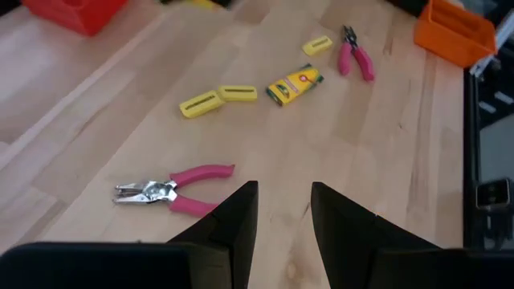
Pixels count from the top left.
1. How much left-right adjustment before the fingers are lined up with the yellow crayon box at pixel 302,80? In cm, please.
With respect to the gripper tips, the lateral displacement of the yellow crayon box at pixel 302,80 is 5.8cm to the right.
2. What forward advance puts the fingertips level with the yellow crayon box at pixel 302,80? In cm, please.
Looking down the gripper's axis, the fingertips are behind the yellow crayon box at pixel 302,80 by 33.5cm.
